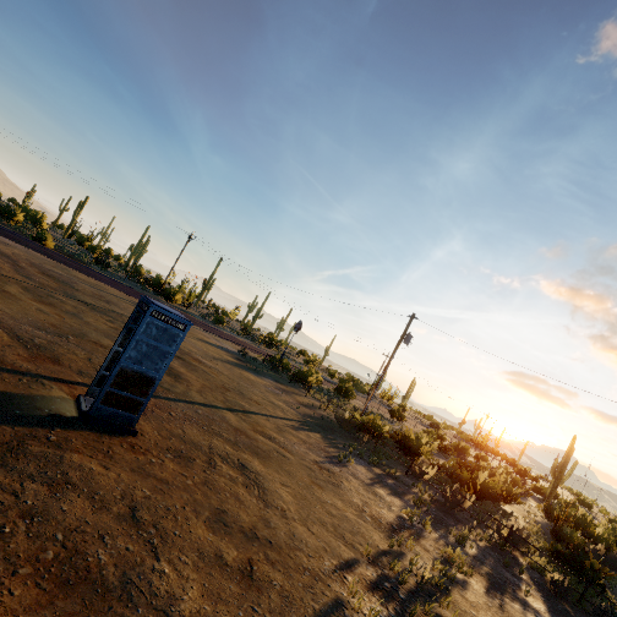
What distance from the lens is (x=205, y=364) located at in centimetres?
1977

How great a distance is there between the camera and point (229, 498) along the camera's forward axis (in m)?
7.76

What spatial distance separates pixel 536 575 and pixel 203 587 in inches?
580

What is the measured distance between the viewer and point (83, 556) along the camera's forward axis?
177 inches

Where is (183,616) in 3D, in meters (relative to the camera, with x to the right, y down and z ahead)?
(-1.46, 3.58, 4.45)

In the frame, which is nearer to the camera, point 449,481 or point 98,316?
point 98,316

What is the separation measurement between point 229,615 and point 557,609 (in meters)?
12.3

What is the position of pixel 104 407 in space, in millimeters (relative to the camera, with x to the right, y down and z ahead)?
(-4158, 2022, 7793)

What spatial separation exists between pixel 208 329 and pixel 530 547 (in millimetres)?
27855

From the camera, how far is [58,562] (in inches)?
167

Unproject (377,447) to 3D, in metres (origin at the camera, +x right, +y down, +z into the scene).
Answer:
(3.95, 8.08, 22.71)

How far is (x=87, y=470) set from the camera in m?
6.10

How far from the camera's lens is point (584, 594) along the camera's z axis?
13346 millimetres

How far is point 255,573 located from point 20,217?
134 ft

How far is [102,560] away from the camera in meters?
4.59

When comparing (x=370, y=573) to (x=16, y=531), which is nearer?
(x=16, y=531)

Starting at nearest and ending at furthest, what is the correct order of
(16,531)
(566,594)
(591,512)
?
(16,531), (566,594), (591,512)

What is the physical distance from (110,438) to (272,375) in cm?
2230

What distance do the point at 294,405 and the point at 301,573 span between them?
1550cm

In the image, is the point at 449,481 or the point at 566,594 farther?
the point at 449,481

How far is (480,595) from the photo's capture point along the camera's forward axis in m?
9.89

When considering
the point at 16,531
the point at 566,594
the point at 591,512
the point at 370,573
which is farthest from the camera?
the point at 591,512

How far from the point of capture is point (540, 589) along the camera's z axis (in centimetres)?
1312
